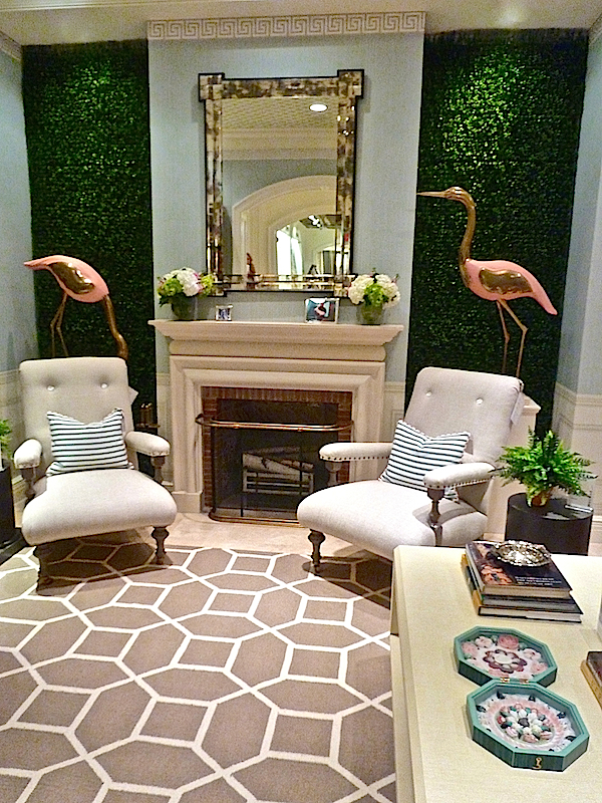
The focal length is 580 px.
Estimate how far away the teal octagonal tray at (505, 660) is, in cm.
130.1
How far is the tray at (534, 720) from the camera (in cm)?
110.2
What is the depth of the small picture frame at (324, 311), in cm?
374.5
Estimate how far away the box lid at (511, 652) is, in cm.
130.1
